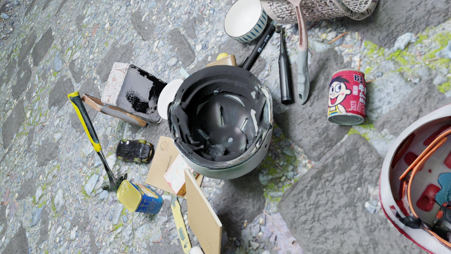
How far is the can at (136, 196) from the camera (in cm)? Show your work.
Opposite edges: (116, 192), (162, 205)
True span across the view ≈ 12.9 cm
Span in the image = sqrt((162 - 116)^2 + (205 - 192)^2) = 48 px
Focal length ≈ 320 px
Distance = focal length * true span / span in the image = 320 * 12.9 / 48 = 86.0 cm
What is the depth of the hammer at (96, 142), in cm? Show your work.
Opposite edges: (78, 92), (116, 191)
True span across the view ≈ 31.7 cm
Span in the image = sqrt((116 - 78)^2 + (191 - 92)^2) = 106 px
Distance = focal length * true span / span in the image = 320 * 31.7 / 106 = 95.7 cm
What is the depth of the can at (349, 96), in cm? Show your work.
Opposite edges: (349, 69), (345, 125)
True span across the view ≈ 10.9 cm
Span in the image = sqrt((349 - 345)^2 + (125 - 69)^2) = 56 px
Distance = focal length * true span / span in the image = 320 * 10.9 / 56 = 62.3 cm
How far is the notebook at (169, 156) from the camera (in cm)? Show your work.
Opposite edges: (152, 160), (203, 177)
True span across the view ≈ 14.9 cm
Span in the image = sqrt((203 - 152)^2 + (177 - 160)^2) = 54 px
Distance = focal length * true span / span in the image = 320 * 14.9 / 54 = 88.3 cm
